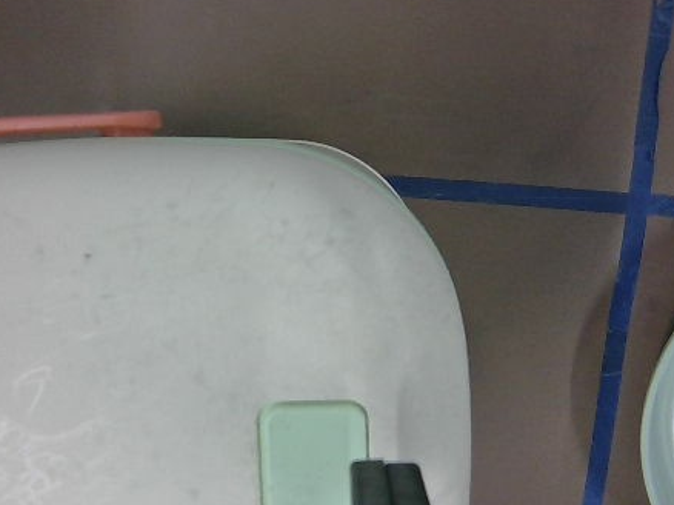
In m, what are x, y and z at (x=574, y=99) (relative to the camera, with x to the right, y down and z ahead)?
(0.110, -0.071, 0.329)

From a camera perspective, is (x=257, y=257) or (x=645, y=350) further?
(x=645, y=350)

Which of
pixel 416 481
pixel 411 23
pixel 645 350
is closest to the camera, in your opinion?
pixel 416 481

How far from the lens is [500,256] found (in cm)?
34.4

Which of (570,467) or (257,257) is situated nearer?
(257,257)

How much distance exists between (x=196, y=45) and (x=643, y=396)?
277 mm

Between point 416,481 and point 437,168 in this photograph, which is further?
point 437,168

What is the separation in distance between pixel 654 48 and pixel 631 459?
0.201 m

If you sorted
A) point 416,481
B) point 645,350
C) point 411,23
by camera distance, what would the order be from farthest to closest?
point 645,350 → point 411,23 → point 416,481

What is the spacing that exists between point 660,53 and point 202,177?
25.0 cm

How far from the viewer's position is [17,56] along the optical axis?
0.340 m

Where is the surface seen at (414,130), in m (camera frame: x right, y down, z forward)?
(0.037, -0.058, 0.336)

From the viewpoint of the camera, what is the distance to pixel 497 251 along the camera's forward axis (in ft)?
1.129

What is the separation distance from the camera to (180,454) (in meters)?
0.170

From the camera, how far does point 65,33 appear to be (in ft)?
1.107

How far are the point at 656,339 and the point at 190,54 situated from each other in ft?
0.865

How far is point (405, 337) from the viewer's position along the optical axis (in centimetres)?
16.9

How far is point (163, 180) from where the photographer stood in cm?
16.6

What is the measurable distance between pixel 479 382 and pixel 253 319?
21.8 cm

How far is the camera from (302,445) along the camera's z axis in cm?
16.9

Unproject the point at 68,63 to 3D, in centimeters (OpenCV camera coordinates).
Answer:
(-12.9, -9.1, 34.0)

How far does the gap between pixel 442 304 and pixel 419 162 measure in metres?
0.173

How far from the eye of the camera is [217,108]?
0.340 m
